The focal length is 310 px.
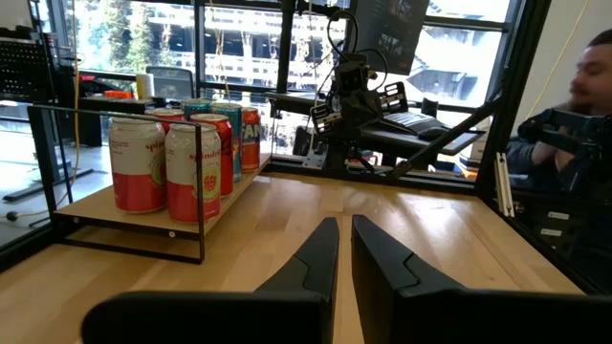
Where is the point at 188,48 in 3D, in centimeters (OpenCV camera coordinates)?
(-123.5, -130.8, 316.8)

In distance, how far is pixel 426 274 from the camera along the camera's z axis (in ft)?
0.21

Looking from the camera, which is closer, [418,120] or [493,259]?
[493,259]

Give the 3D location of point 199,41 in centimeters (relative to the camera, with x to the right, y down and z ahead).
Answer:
(-112.1, -137.1, 315.5)

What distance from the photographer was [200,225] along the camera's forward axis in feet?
1.24

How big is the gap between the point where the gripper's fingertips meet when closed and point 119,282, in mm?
343

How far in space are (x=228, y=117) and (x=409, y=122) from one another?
2.675ft

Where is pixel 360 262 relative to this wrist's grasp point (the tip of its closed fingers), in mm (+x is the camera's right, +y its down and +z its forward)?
(4, 5, -25)

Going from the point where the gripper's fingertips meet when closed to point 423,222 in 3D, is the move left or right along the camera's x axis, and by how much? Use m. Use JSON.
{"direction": "right", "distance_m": 0.203}

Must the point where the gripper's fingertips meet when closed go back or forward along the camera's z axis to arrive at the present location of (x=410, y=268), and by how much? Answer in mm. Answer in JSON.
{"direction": "back", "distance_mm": 42}

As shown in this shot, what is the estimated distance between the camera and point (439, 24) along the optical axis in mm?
3254

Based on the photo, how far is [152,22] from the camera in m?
3.07

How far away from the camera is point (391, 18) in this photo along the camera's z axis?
1.13m

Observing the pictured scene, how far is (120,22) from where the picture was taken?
303.6cm

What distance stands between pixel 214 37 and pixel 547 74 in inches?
136.59

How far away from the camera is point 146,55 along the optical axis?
314.2cm

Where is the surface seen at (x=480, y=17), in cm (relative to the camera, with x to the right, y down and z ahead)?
(178.8, -164.0, 318.8)

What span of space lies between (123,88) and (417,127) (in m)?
2.36

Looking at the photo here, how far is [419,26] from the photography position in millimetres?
1253

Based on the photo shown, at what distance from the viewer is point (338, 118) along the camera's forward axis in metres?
0.58

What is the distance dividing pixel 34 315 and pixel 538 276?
0.61 meters

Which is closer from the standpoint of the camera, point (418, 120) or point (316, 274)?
point (316, 274)

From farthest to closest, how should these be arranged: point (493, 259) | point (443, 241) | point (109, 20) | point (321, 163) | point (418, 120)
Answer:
1. point (109, 20)
2. point (418, 120)
3. point (321, 163)
4. point (443, 241)
5. point (493, 259)

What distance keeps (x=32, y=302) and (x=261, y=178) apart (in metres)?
0.46

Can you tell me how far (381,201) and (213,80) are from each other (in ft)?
10.17

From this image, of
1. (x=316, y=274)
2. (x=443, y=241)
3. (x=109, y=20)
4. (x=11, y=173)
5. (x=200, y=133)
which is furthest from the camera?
(x=109, y=20)

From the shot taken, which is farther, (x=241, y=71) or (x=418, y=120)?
(x=241, y=71)
